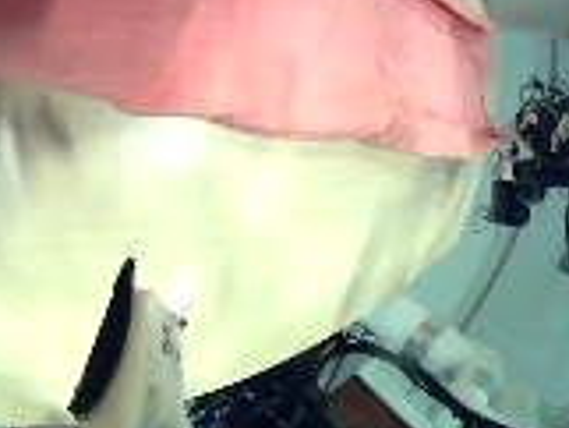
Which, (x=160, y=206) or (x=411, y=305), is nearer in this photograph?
(x=160, y=206)

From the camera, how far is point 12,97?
0.070 metres

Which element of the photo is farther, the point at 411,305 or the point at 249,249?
the point at 411,305

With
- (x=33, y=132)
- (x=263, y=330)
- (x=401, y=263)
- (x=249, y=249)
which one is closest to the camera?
(x=33, y=132)

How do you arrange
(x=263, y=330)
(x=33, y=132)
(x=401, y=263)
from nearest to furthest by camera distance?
(x=33, y=132), (x=263, y=330), (x=401, y=263)

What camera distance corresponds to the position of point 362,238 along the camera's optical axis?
318mm

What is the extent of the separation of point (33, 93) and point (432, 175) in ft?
1.507

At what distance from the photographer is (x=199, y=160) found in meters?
0.148

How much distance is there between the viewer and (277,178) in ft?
0.635

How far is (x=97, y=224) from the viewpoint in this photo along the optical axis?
12.6 cm

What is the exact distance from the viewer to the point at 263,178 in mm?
185

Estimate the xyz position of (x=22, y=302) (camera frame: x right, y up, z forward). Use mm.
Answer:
(-156, -68, 115)

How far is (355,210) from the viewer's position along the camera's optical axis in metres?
0.280

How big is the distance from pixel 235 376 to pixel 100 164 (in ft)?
0.991

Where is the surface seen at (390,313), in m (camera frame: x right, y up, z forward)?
(0.208, -0.192, 0.512)

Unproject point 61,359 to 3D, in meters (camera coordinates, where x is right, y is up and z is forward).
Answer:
(-0.160, -0.127, 0.153)

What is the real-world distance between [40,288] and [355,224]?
28.1cm

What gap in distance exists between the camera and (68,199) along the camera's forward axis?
0.362ft

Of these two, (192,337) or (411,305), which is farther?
(411,305)

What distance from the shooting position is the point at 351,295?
380mm

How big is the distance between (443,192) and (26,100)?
21.79 inches

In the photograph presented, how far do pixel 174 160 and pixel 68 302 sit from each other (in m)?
0.119
